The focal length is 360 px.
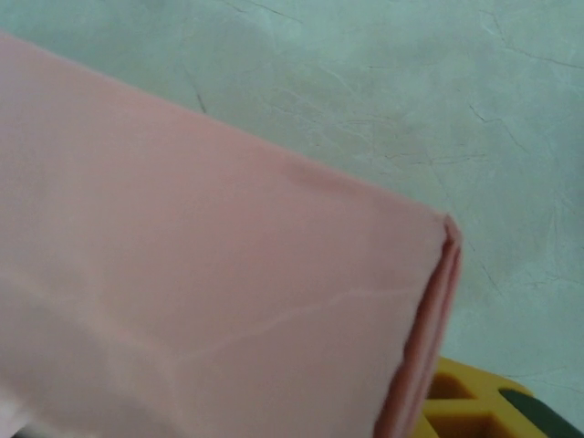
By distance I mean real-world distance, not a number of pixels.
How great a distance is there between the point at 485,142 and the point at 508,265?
5.3 cm

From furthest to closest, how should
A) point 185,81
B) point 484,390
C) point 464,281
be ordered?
1. point 185,81
2. point 464,281
3. point 484,390

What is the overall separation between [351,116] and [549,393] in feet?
0.435

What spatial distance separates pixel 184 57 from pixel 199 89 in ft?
0.061

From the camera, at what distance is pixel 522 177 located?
0.151 metres

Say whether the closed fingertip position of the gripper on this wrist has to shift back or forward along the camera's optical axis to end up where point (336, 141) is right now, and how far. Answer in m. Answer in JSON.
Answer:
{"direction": "forward", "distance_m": 0.062}

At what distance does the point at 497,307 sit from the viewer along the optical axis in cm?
13.9

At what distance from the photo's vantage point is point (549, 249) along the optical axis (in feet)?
0.472

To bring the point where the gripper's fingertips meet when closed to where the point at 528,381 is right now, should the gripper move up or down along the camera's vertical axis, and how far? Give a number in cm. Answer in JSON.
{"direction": "down", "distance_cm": 2.6}

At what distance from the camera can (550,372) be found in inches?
5.26

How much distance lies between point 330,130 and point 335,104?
0.013 meters

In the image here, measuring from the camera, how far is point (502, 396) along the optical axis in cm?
6.0

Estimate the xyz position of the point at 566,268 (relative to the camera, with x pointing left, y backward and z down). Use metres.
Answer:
(-0.111, -0.142, 0.019)

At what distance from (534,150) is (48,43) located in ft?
0.741

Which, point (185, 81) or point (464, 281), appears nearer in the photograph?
point (464, 281)

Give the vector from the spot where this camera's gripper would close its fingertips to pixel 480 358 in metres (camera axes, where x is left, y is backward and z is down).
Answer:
(-0.072, -0.042, 0.017)

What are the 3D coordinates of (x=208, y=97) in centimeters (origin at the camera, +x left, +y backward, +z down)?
(3.6, -16.1, -5.5)

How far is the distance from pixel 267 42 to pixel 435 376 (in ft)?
0.505

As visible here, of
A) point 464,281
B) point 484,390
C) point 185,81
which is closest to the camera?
point 484,390

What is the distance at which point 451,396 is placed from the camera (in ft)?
0.224

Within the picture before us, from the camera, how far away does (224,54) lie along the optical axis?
0.542 ft

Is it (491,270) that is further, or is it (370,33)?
(370,33)

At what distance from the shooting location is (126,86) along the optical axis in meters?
0.160

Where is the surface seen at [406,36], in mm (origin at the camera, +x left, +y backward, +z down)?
(-55, -166, -86)

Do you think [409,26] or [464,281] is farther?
[409,26]

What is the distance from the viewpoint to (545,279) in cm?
14.1

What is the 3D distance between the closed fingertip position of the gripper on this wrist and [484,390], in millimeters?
45
